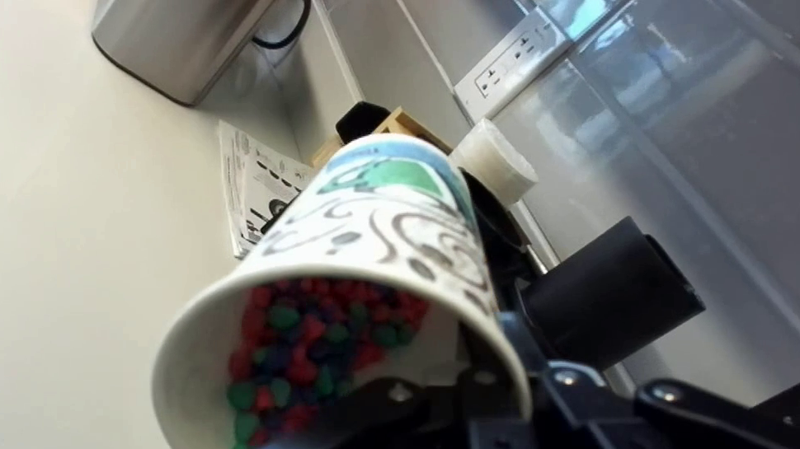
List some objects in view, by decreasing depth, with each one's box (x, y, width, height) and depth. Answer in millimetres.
1. white power outlet: [454, 9, 116, 113], 576 mm
2. black cylindrical container: [521, 217, 184, 152], 335 mm

